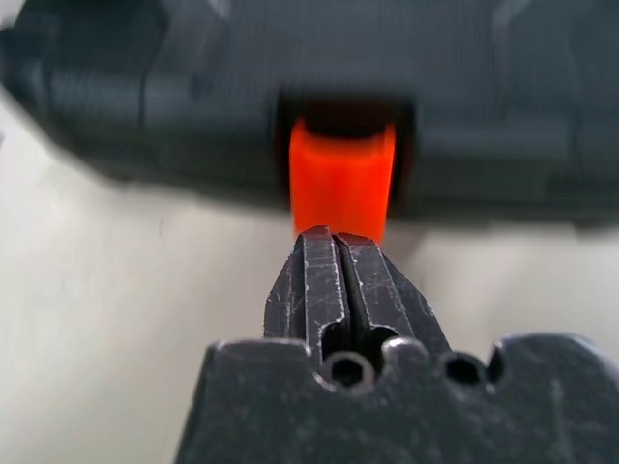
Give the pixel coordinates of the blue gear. Not in this picture
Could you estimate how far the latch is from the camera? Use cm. 9.1 centimeters
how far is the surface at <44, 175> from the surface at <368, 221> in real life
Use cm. 14.9 centimeters
